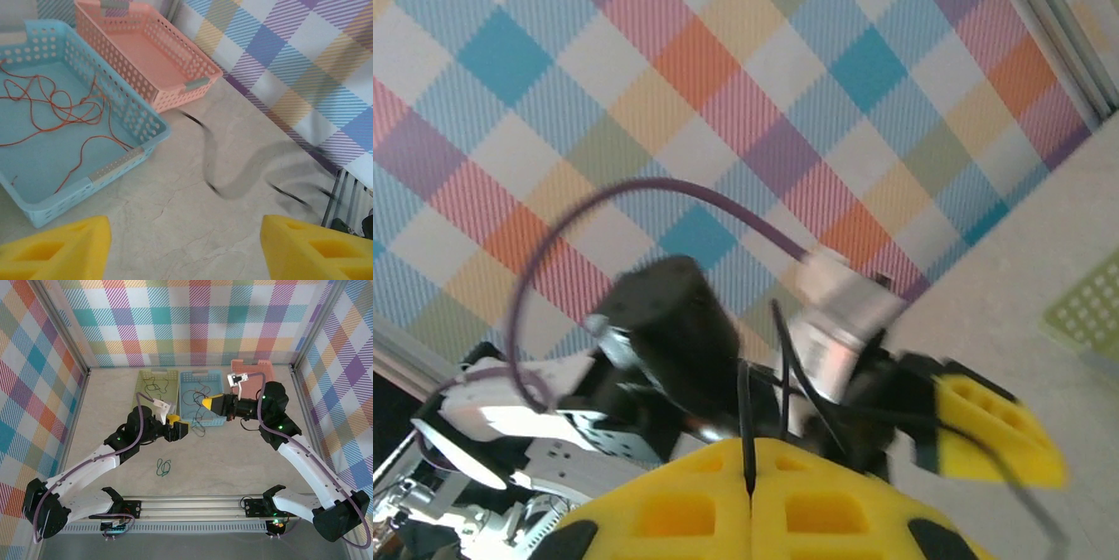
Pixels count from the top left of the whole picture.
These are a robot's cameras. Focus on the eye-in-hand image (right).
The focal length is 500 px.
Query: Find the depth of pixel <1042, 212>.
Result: 68.5 centimetres
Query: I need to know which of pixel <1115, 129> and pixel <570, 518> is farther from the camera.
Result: Pixel <1115, 129>
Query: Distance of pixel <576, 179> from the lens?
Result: 68.9 centimetres
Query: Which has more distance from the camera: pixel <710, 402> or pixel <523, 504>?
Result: Pixel <523, 504>
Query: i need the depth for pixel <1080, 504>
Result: 40.9 centimetres
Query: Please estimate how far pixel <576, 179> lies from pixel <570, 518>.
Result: 68.1 centimetres
